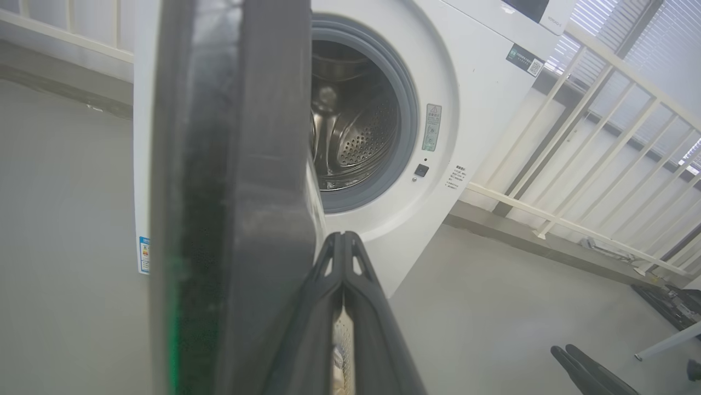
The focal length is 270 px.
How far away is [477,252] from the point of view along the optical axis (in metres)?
1.29

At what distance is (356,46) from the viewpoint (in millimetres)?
386

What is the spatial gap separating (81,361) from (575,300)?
5.703ft

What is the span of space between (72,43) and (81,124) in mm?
377

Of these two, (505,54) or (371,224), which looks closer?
(505,54)

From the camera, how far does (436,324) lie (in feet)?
2.64

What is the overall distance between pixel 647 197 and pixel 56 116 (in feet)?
9.18

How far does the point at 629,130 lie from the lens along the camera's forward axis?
1230 millimetres

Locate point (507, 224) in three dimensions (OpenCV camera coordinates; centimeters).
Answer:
(91.0, 18.9, 155.8)

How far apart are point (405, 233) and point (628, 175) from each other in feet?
5.25

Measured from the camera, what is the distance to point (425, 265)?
1036 mm

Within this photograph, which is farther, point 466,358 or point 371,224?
point 466,358

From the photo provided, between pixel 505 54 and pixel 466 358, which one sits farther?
pixel 466 358

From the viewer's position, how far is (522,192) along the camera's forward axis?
147.3 cm

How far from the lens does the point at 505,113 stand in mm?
439

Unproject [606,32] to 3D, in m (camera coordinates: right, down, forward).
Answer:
(1.123, -0.699, 1.122)

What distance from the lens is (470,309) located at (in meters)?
0.92

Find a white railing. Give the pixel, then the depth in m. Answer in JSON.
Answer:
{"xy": [574, 136], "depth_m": 1.301}
